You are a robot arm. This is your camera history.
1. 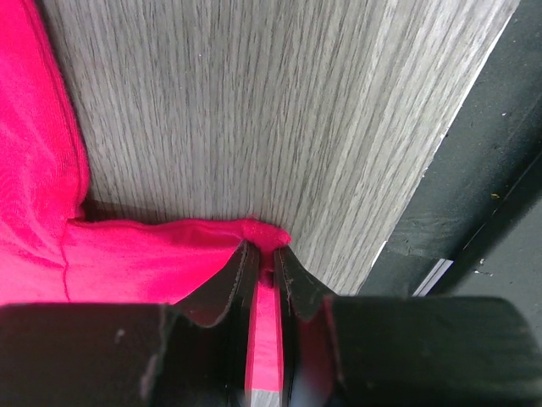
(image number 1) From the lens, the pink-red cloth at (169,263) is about 15.5 cm away.
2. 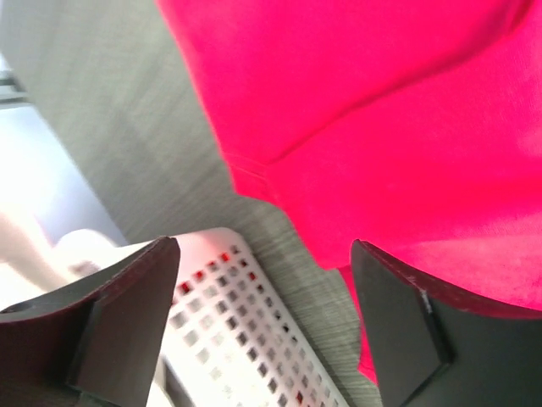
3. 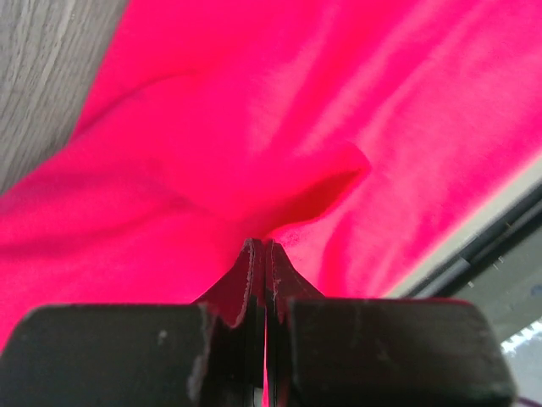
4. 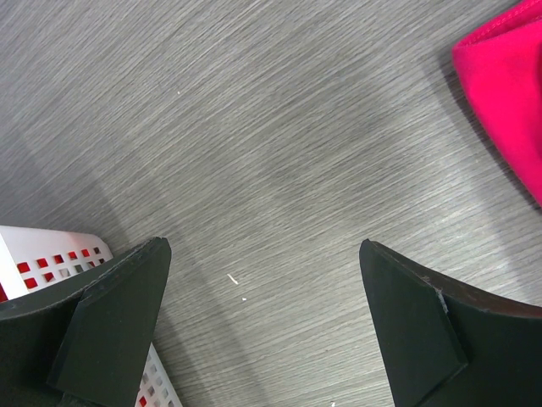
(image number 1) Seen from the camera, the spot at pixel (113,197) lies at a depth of 13.9 cm.
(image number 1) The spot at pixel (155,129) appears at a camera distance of 11.5 cm.
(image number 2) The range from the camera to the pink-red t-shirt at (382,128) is 16.2 cm.
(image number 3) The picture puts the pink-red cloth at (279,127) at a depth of 15.3 cm.
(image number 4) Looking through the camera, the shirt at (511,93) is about 16.5 cm away.
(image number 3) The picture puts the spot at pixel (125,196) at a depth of 15.3 cm.
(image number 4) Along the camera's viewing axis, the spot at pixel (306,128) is 22.2 cm out.
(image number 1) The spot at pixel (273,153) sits 11.6 cm from the camera.
